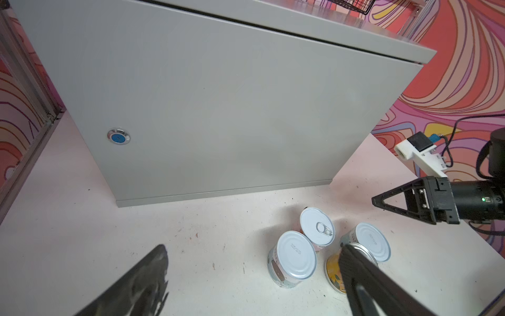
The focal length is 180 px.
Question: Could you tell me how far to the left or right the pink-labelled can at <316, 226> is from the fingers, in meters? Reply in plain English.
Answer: Relative to the jaws, the side-to-side position of the pink-labelled can at <316, 226> is 0.129 meters to the right.

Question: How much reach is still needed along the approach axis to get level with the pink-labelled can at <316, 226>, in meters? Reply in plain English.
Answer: The pink-labelled can at <316, 226> lies ahead of the gripper tips, along the gripper axis, by 0.196 meters.

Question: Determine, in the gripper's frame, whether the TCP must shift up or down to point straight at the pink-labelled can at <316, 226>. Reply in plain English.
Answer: To aim directly at the pink-labelled can at <316, 226>, the end effector must shift, in its own frame, down.

